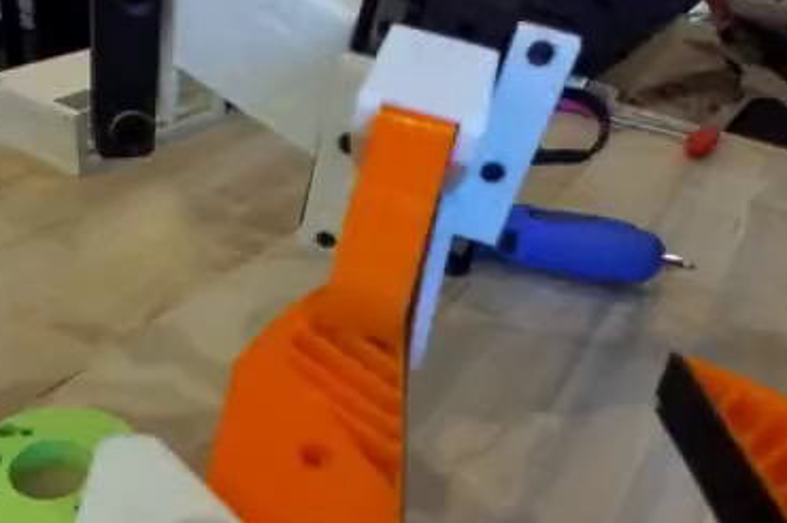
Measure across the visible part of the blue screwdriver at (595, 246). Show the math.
True size ~ 4.5 cm
Endpoints: (589, 282), (600, 217)
Size in pixels = sqrt((600 - 589)**2 + (282 - 217)**2) = 66 px
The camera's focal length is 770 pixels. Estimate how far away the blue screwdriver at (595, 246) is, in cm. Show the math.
Depth = focal length * true size / size in pixels = 770 * 4.5 / 66 = 52.5 cm
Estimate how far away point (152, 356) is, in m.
0.451
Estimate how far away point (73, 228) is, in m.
0.559
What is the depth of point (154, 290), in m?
0.505
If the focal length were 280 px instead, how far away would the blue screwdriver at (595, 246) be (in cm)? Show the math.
Depth = focal length * true size / size in pixels = 280 * 4.5 / 66 = 19.1 cm
